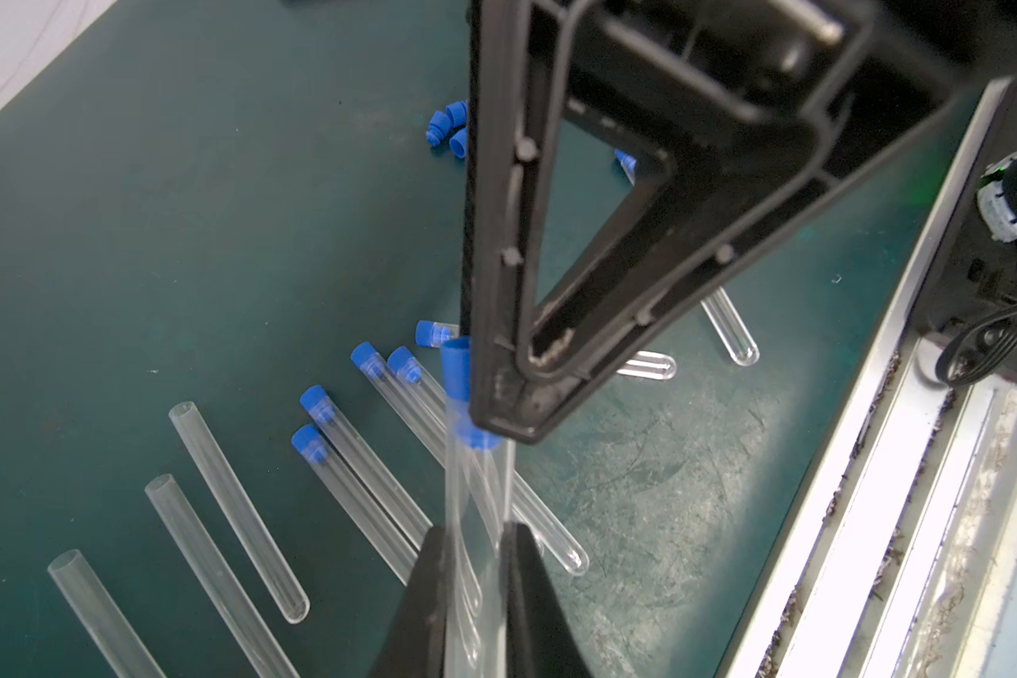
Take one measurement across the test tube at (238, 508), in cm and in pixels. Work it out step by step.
Real size ≈ 15.2 cm
Edge pixels: (178, 404), (302, 619)
Apparent size = √((302 - 178)² + (619 - 404)²) = 248 px
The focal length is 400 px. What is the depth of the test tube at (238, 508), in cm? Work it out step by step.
Distance from the camera = focal length × real size / apparent size = 400 × 15.2 / 248 = 24.5 cm
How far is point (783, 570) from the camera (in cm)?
20.3
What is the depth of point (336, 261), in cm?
28.3
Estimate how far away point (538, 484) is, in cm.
22.7
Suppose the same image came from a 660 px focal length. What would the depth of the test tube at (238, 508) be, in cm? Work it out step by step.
Distance from the camera = focal length × real size / apparent size = 660 × 15.2 / 248 = 40.5 cm
